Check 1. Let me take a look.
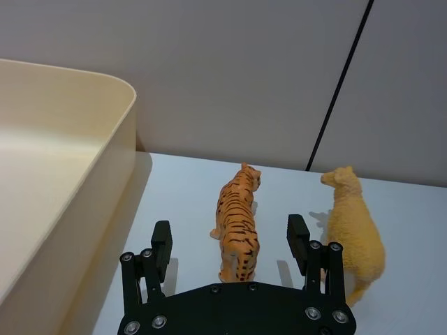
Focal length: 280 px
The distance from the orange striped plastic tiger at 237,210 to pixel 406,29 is 0.20 m.
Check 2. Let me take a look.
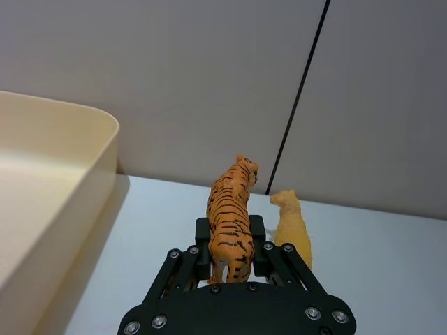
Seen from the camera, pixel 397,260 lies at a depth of 0.29 m.
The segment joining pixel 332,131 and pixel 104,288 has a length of 0.27 m.
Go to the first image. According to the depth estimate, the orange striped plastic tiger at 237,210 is 0.17 m from the camera.
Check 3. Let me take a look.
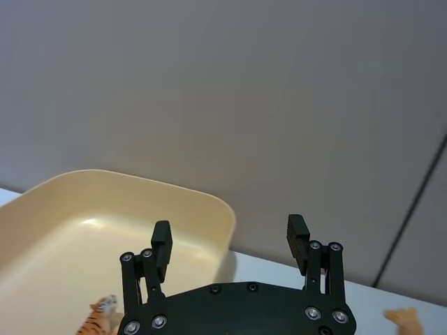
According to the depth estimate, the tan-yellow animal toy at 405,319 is 0.22 m from the camera.
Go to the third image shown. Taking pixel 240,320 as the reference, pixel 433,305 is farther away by 0.21 m.
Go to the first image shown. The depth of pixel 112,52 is 0.25 m.
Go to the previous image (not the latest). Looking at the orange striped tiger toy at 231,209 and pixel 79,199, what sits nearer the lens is the orange striped tiger toy at 231,209.
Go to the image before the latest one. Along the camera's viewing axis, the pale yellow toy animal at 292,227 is 0.23 m out.
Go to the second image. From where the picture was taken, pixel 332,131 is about 0.31 m away.
